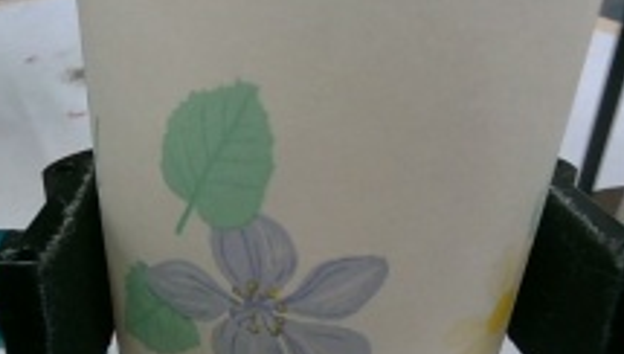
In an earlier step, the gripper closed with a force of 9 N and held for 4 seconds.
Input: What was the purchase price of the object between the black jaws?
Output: The photo cannot show its price.
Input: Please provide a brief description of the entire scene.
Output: A pale, cup-like object fills most of the view, with black gripper jaws on either side of it. It is decorated with green leaves, a purple flower and a patch of yellow near the right edge. A blurred, whitish area is visible behind it.
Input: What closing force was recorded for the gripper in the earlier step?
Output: 9 N
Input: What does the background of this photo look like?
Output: The background is blurred and shows a whitish surface with a few brownish marks on the left.
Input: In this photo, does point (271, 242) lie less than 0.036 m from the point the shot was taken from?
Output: no
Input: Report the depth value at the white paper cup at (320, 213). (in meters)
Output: 0.064 m
